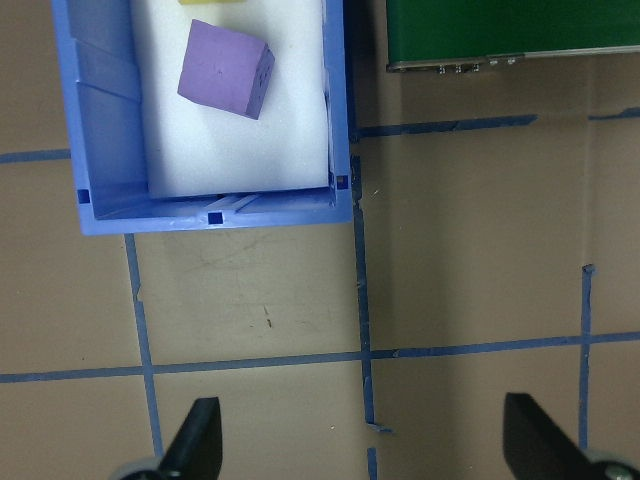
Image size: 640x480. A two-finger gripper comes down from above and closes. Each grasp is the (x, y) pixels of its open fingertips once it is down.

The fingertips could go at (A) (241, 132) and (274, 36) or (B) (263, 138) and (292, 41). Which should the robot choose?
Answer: A

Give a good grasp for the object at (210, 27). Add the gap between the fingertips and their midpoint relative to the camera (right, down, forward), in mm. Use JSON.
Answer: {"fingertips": [[180, 61], [274, 89]], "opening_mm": 83, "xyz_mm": [-83, -142, 400]}

